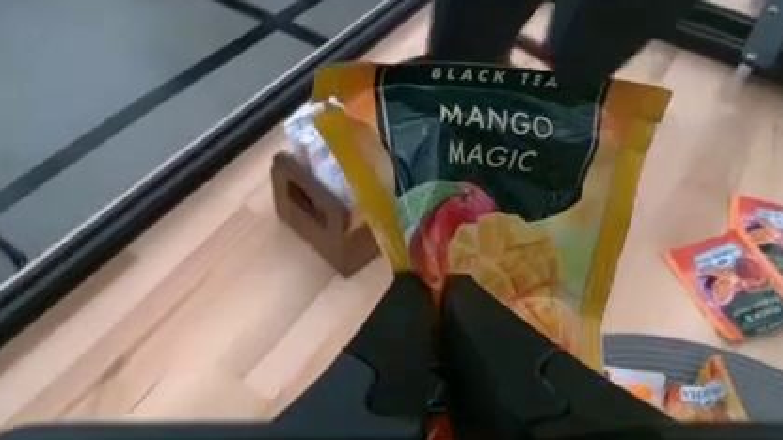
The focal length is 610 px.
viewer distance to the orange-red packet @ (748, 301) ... 40.4 cm
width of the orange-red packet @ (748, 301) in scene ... 7.1 cm
